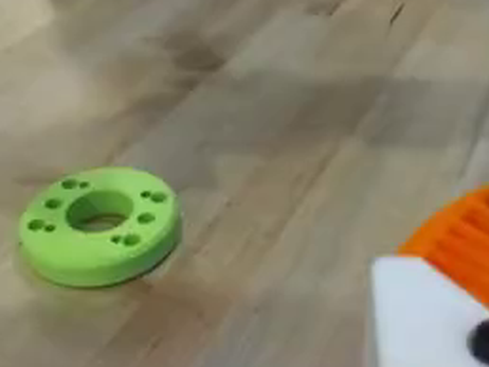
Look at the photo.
How wide should I open the fingers to get around the lime-green round disc?
[a] 24.3 centimeters [b] 17.3 centimeters [c] 12.4 centimeters [d] 8.8 centimeters
Answer:
d
What distance separates the lime-green round disc from the camera?
[a] 41.1 centimeters [b] 19.3 centimeters
Answer:
a
